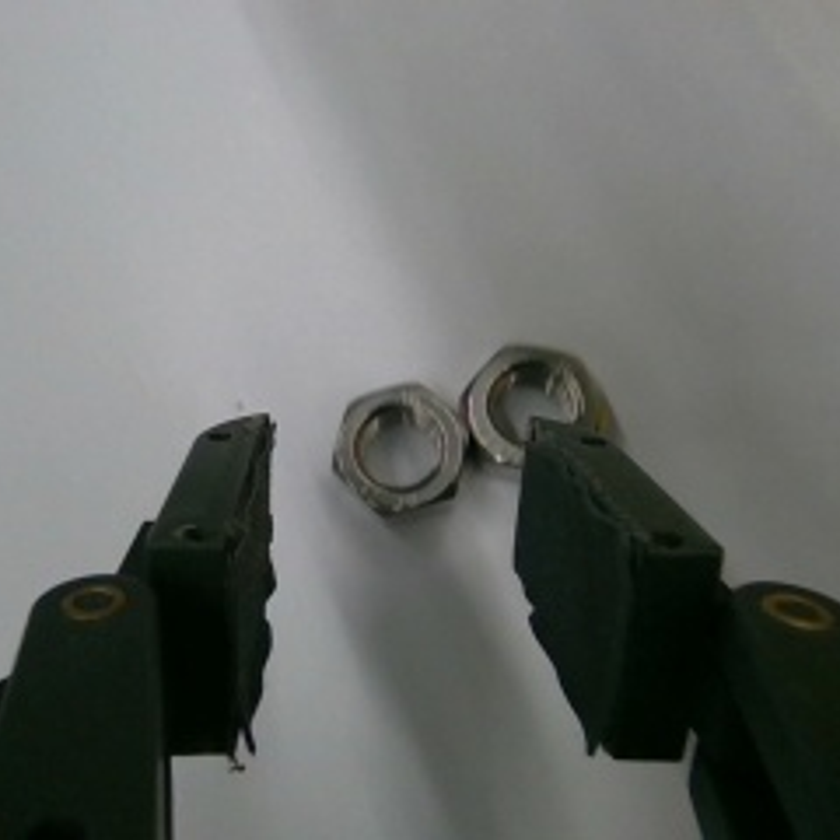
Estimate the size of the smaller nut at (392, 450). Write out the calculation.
Real size ≈ 2.2 cm
Edges: (338, 469), (464, 427)
Size in pixels = √((464 - 338)² + (469 - 427)²) = 133 px
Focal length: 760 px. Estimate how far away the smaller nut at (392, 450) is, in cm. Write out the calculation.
Depth = focal length × real size / size in pixels = 760 × 2.2 / 133 = 12.6 cm
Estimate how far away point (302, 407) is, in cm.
13.8
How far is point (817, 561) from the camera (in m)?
0.121
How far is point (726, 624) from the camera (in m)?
0.068
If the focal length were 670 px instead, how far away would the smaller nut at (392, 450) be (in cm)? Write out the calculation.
Depth = focal length × real size / size in pixels = 670 × 2.2 / 133 = 11.1 cm
